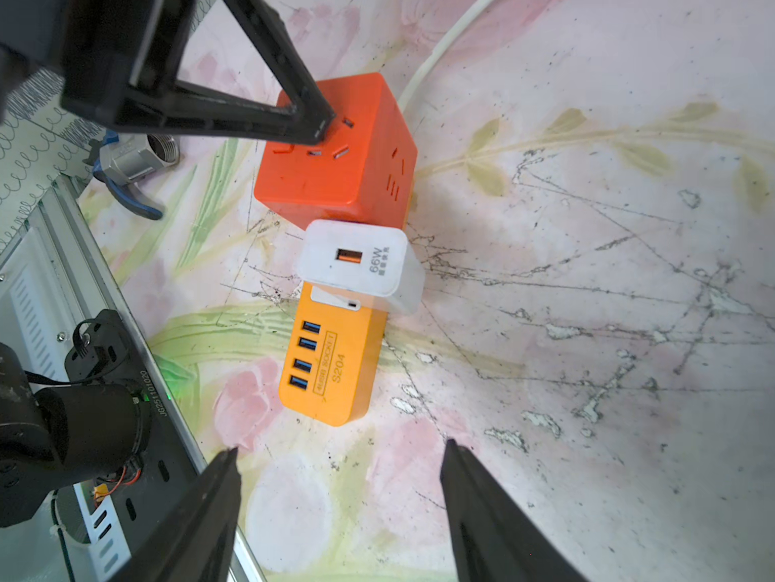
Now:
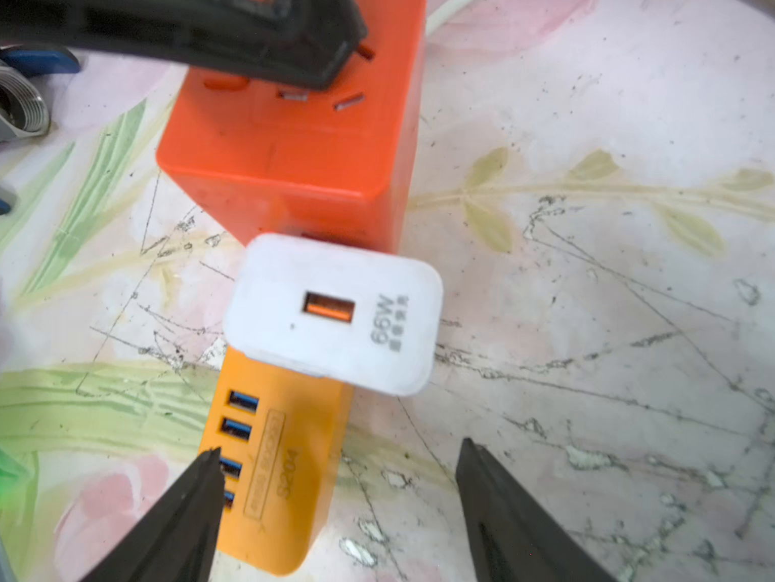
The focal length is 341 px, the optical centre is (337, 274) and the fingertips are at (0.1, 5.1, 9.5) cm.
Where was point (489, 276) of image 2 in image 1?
[487, 214]
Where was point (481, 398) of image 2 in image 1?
[483, 299]
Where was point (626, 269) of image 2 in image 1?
[592, 195]
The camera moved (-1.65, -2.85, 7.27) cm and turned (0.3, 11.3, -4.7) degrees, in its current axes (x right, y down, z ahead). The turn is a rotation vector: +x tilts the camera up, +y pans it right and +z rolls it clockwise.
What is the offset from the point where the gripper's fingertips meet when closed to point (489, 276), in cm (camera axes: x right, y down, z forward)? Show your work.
In image 1: (487, 214)
Lens distortion: small
Without the rotation = (487, 214) rotated by (-0.3, -11.3, 4.7) degrees = (416, 229)
Parallax in x = 416 - 489 = -73 px
Pixels from centre = 416 - 337 = 79 px
Depth = (focal length * move right - pixels from centre * move ahead) / parallax = (341 * (-1.65) - 79 * 7.27) / (-73) = (-562.65 - 574.33) / (-73) = -1136.98 / (-73) = 15.6 cm
Right of the camera = (x - centre x) * depth / focal length = (489 - 337) * 15.6 / 341 = 7.0 cm
Down from the camera = (y - centre y) * depth / focal length = (276 - 274) * 15.6 / 341 = 0.1 cm
From the fingertips = (right, down, depth) - fingertips = (7.0, 0.1, 15.6) - (0.1, 5.1, 9.5) = (6.9, -5.0, 6.1) cm
Would closing now pinch that exact spot? no
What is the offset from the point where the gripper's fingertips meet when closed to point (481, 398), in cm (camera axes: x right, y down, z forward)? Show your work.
In image 1: (483, 299)
Lens distortion: small
Without the rotation = (483, 299) rotated by (-0.3, -11.3, 4.7) degrees = (406, 308)
Parallax in y = 308 - 398 = -90 px
Pixels from centre = 308 - 274 = 34 px
Depth = (focal length * move down - pixels from centre * move ahead) / parallax = (341 * (-2.85) - 34 * 7.27) / (-90) = (-971.85 - 247.18) / (-90) = -1219.03 / (-90) = 13.5 cm
Right of the camera: about 5.8 cm
Down from the camera: about 4.6 cm
From the fingertips = (right, down, depth) - fingertips = (5.8, 4.6, 13.5) - (0.1, 5.1, 9.5) = (5.7, -0.5, 4.0) cm
Would closing now pinch that exact spot? no
